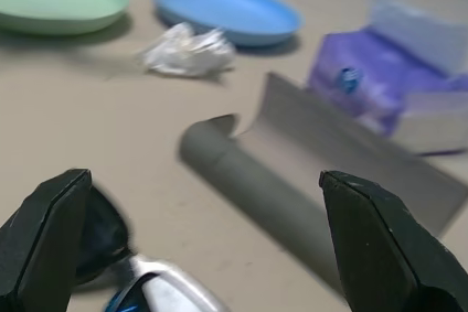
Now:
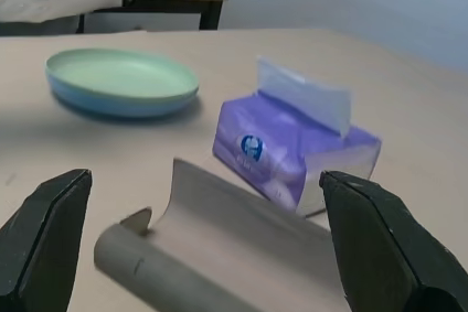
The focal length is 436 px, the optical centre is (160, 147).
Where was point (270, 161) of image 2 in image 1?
[365, 96]
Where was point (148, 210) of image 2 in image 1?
[233, 116]
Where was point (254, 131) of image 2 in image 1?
[354, 65]
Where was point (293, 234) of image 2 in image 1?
[376, 157]
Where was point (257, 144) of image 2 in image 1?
[354, 78]
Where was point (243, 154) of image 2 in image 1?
[336, 88]
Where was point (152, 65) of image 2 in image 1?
[257, 0]
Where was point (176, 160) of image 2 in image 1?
[269, 74]
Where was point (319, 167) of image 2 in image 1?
[418, 107]
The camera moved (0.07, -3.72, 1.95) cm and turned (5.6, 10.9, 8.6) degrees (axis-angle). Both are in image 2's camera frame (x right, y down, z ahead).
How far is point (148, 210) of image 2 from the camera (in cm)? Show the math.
Same point in image 1: (233, 116)
Lens distortion: small
Without the rotation = (233, 116) rotated by (-5.6, -10.9, -8.6) degrees = (147, 155)
Parallax in y = 155 − 210 = -55 px
Pixels from centre = 155 − 147 = 8 px
Depth = (focal length × move down − pixels from centre × move ahead) ÷ parallax = (436 × (-3.72) − 8 × 1.95) ÷ (-55) = (-1621.92 − 15.6) ÷ (-55) = -1637.52 ÷ (-55) = 29.8 cm
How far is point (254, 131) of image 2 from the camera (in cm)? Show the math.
Same point in image 1: (354, 65)
Lens distortion: small
Without the rotation = (354, 65) rotated by (-5.6, -10.9, -8.6) degrees = (249, 92)
Parallax in y = 92 − 131 = -39 px
Pixels from centre = 92 − 147 = -55 px
Depth = (focal length × move down − pixels from centre × move ahead) ÷ parallax = (436 × (-3.72) − (-55) × 1.95) ÷ (-39) = (-1621.92 − (-107.25)) ÷ (-39) = -1514.67 ÷ (-39) = 38.8 cm
